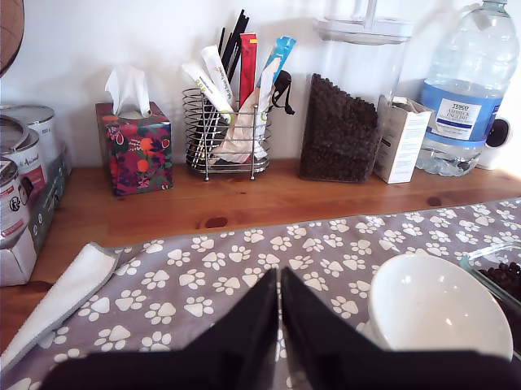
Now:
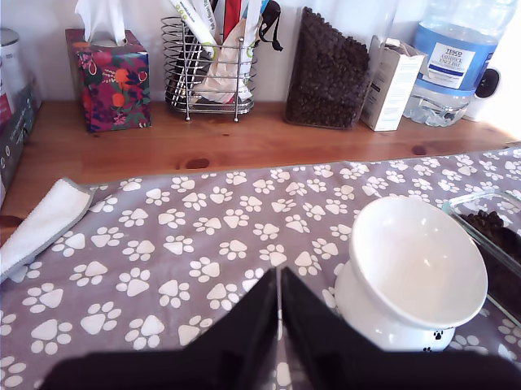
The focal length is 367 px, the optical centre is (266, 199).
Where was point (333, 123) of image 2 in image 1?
[346, 177]
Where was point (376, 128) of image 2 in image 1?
[389, 181]
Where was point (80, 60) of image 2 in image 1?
[108, 132]
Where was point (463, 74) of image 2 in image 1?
[472, 126]
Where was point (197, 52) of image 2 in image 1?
[215, 119]
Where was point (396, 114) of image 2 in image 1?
[408, 167]
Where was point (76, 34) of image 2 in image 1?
[106, 108]
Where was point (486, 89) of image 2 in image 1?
[497, 139]
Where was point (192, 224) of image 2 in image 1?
[212, 284]
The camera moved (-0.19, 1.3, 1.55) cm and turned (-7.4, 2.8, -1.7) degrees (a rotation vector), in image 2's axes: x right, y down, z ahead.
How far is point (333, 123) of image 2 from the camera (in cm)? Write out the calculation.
Match in image 1: (346, 177)
Lens distortion: small
Corrected for the turn = (346, 177) rotated by (7.4, -2.8, 1.7) degrees = (330, 131)
Parallax in y = 131 - 123 = 8 px, too small to triangulate
Depth ≈ 69.3 cm
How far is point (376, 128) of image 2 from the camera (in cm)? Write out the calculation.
Match in image 1: (389, 181)
Lens distortion: small
Corrected for the turn = (389, 181) rotated by (7.4, -2.8, 1.7) degrees = (372, 137)
Parallax in y = 137 - 128 = 9 px, too small to triangulate
Depth ≈ 71.6 cm
